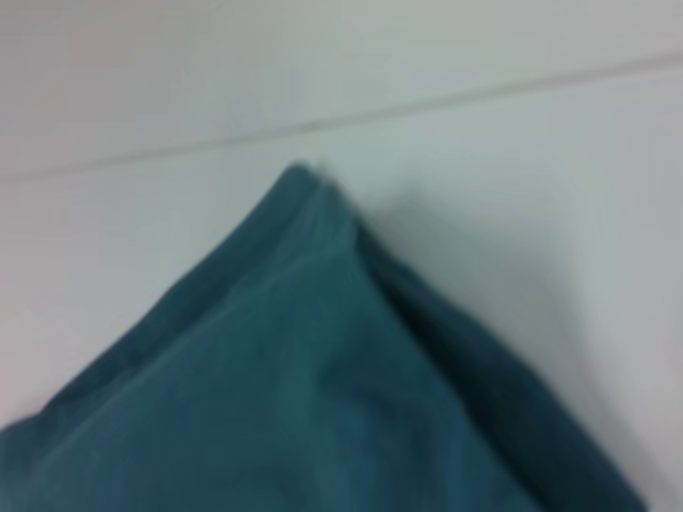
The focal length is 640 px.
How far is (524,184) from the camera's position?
0.315m

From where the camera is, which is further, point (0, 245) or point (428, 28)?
point (0, 245)

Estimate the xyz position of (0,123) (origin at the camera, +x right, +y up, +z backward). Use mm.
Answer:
(-273, 106, -513)

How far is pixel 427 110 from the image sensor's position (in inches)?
13.91

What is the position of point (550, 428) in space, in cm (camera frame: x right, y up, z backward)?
(8.2, -6.9, -26.5)

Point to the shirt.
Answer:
[300,385]

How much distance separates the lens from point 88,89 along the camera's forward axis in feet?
1.586

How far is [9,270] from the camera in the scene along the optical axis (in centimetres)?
44.5

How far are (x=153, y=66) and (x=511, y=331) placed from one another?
0.320m

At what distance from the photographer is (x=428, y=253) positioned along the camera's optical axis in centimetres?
32.3

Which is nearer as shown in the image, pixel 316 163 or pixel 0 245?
pixel 316 163

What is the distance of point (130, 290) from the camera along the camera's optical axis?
0.394 meters

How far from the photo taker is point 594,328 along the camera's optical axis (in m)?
0.280

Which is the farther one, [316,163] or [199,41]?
[199,41]

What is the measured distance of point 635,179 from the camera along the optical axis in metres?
0.296

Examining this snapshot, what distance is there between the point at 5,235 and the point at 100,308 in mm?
119

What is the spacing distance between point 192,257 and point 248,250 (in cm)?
3.8

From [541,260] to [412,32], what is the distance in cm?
16.2
